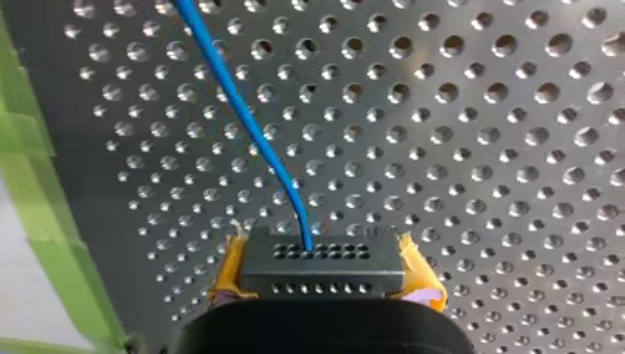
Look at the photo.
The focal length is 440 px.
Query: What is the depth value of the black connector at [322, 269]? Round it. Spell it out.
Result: eleven centimetres
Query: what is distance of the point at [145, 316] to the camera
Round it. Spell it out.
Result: thirty-three centimetres
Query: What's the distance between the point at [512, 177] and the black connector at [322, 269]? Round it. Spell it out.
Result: fourteen centimetres
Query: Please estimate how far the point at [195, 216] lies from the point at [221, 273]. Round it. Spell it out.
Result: fifteen centimetres
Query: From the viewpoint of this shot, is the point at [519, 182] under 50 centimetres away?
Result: yes
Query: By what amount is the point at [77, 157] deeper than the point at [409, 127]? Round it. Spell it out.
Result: four centimetres
